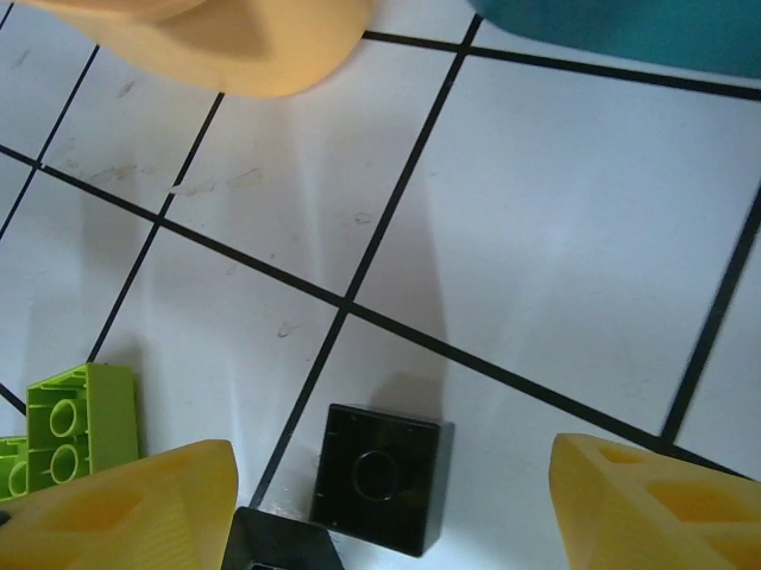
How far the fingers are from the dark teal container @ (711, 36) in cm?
14.5 cm
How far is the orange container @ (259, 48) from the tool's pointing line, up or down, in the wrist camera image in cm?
7.5 cm up
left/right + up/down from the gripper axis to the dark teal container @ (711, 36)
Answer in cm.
9.1 cm right / 7.8 cm up
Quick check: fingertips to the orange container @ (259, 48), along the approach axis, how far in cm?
10.5 cm
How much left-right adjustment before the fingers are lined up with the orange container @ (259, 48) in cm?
4.2 cm left
